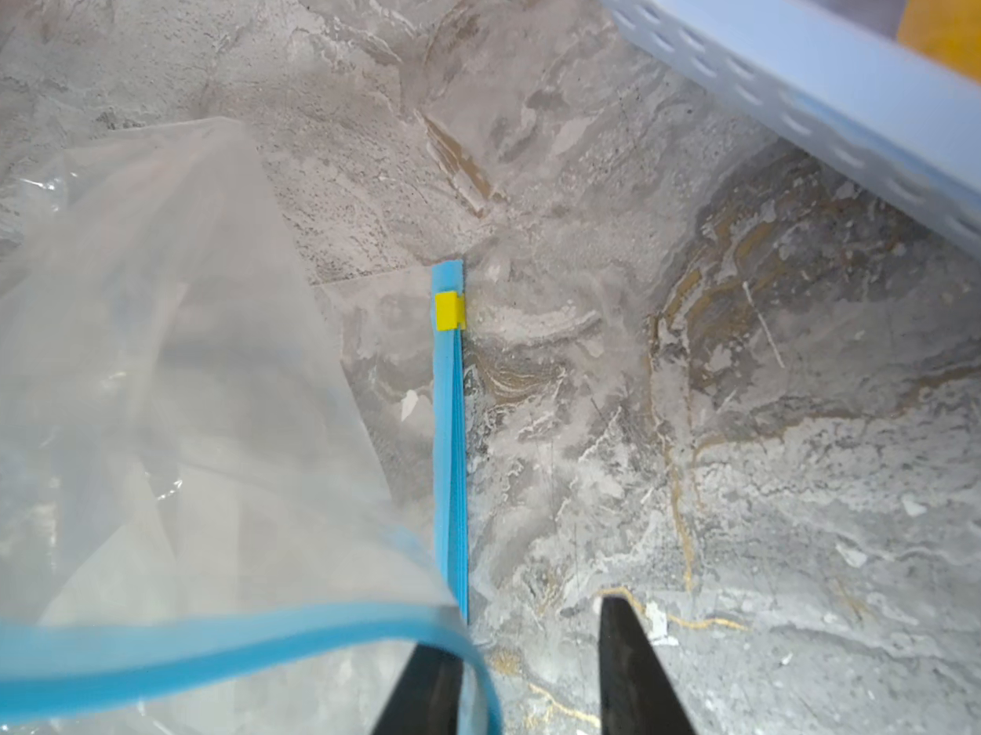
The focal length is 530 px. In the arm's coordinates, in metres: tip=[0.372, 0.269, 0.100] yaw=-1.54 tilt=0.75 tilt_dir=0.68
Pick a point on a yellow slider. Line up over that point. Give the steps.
Yellow slider: at (449, 309)
Where the gripper would land: (656, 532)
Offset right in the image ≈ -0.079 m
Offset up in the image ≈ 0.072 m
Image right, in the arm's axes = (cos(yaw), sin(yaw)) = (cos(-1.54), sin(-1.54)) = (0.031, -1.000)
Image up, in the arm's axes = (-sin(yaw), cos(yaw)) = (1.000, 0.031)
Move = offset right × image right + offset up × image up = -0.079 × (0.031, -1.000) + 0.072 × (1.000, 0.031) = (0.070, 0.081) m
New position = tip + move = (0.372, 0.269) + (0.070, 0.081) = (0.442, 0.350) m
Distance to move = √(0.070² + 0.081²) = 0.107 m
Lined up already (within 0.02 m)? 0.107 ≥ 0.02, so no
